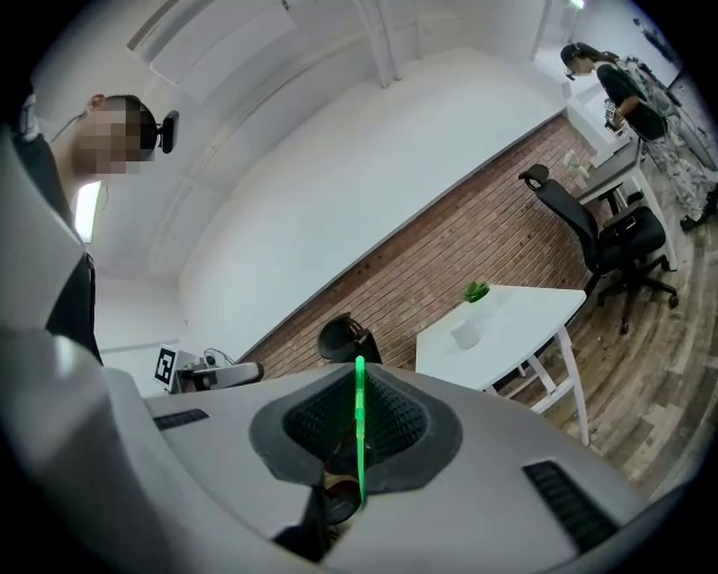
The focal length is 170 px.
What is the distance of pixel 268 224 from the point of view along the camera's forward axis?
143.4cm

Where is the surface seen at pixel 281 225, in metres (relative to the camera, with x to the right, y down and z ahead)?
(-0.716, -0.512, 1.390)

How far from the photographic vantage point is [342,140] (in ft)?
4.19

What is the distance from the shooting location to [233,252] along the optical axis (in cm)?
156.2

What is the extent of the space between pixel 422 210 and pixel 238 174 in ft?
6.80

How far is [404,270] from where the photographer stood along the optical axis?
123.5 centimetres

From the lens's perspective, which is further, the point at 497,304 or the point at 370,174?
the point at 370,174

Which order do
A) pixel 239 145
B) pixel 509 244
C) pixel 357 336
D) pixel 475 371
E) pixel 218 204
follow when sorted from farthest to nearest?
pixel 218 204 → pixel 239 145 → pixel 509 244 → pixel 357 336 → pixel 475 371

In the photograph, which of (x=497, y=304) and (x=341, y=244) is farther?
(x=341, y=244)

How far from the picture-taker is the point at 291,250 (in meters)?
1.35

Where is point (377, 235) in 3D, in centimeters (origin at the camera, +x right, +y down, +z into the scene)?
(11.2, -33.2, 116.1)

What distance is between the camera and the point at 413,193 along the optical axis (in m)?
1.10

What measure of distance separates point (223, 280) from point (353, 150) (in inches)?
74.09

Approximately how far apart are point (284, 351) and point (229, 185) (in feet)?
6.66

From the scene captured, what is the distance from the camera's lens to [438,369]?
1.898ft

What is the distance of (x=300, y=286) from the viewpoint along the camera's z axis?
1.31m

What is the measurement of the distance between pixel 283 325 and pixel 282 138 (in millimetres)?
2059

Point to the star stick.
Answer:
(360, 432)
